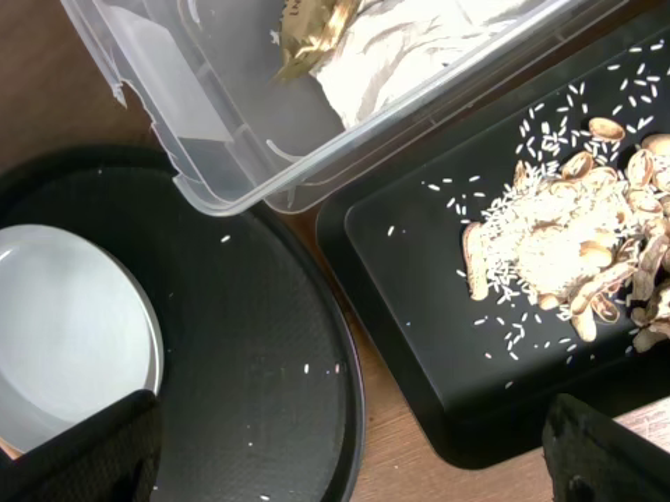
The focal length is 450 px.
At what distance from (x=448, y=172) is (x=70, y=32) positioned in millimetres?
289

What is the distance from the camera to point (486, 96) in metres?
0.270

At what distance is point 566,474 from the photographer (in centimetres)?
8.4

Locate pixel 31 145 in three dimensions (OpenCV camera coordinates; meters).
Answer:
(-0.231, -0.081, 0.351)

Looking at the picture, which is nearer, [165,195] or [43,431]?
[165,195]

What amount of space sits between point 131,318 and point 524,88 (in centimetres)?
31.1

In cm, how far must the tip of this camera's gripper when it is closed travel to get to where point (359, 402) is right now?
22.7

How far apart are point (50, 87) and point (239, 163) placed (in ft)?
0.599

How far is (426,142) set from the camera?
279 mm

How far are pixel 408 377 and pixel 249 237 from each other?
0.466 feet

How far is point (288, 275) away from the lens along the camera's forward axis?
312mm

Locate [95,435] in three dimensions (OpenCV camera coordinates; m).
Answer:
(-0.039, 0.030, 0.074)

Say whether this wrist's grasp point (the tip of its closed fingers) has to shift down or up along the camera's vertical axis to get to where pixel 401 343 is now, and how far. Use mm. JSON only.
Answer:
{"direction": "down", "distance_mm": 27}

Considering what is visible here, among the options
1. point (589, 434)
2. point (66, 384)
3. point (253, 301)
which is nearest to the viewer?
point (589, 434)

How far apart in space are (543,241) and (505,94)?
92mm

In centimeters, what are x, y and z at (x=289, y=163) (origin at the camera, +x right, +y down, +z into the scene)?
(-2.9, -5.7, 29.7)

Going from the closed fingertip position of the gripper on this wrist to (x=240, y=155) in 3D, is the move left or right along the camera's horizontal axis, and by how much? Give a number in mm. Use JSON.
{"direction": "left", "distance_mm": 62}

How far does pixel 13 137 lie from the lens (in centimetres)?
35.4

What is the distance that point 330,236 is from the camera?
29.8 centimetres

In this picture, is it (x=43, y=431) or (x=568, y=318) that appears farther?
(x=43, y=431)

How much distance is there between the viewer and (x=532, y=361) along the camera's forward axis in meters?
0.287

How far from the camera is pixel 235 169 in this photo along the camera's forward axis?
25.6 centimetres

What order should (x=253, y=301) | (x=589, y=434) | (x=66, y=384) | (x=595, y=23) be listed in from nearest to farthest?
1. (x=589, y=434)
2. (x=595, y=23)
3. (x=253, y=301)
4. (x=66, y=384)

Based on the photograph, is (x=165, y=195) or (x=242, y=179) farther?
(x=165, y=195)

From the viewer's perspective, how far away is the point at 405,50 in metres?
0.254

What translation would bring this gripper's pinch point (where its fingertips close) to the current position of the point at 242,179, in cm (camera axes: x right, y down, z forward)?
(-5.5, -7.5, 16.2)

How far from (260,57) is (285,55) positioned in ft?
0.158
